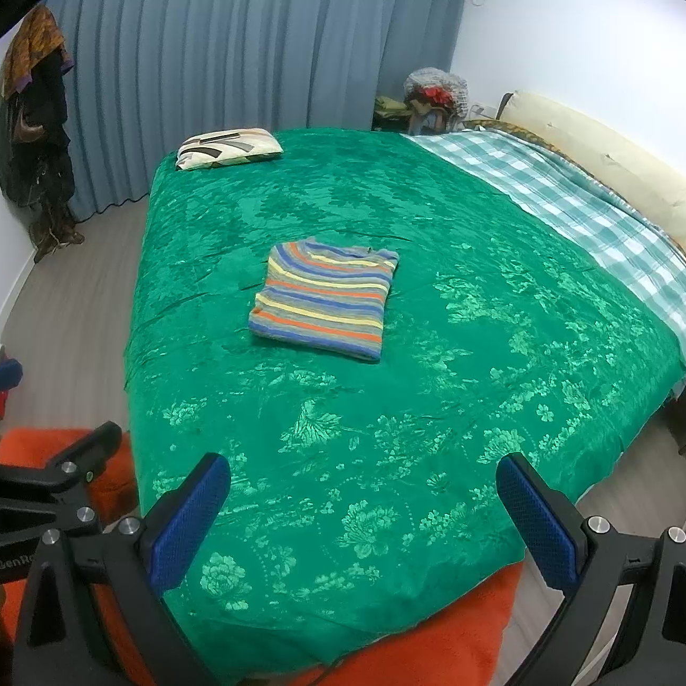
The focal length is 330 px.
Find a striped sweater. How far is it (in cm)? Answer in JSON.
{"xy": [325, 301], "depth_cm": 49.5}
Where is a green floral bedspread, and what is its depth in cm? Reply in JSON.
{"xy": [462, 369], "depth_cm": 45.7}
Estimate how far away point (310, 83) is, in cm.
165.7
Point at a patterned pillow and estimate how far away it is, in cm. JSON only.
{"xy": [227, 148], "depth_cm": 91.6}
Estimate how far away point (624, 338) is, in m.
0.58
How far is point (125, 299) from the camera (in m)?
1.16
